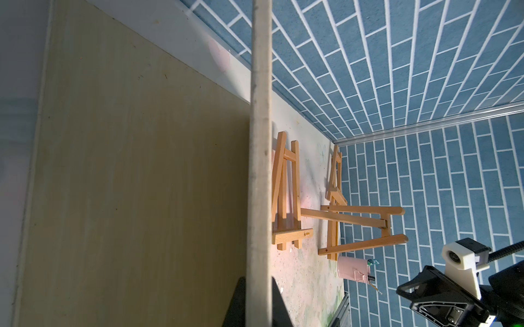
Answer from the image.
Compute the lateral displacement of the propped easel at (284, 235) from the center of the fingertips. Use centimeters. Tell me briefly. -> Something like 6.1 cm to the right.
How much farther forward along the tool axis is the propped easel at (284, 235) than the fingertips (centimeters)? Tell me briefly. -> Roughly 23.0 cm.
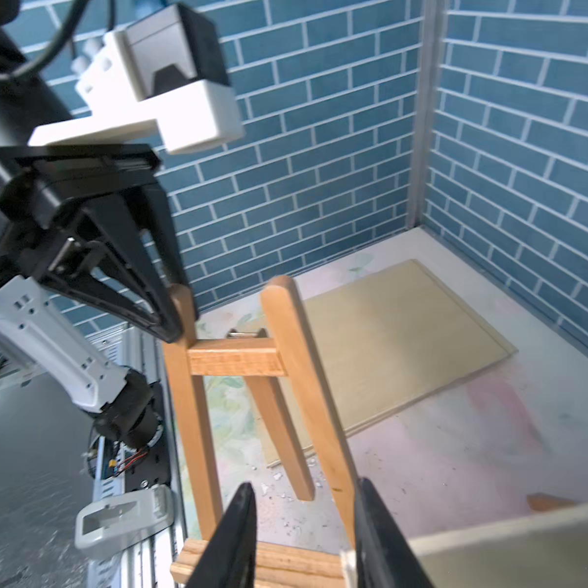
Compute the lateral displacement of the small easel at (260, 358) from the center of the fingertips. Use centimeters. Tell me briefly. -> Something like 2.2 cm to the left.
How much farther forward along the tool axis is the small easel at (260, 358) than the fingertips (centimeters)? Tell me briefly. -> Roughly 9.8 cm.
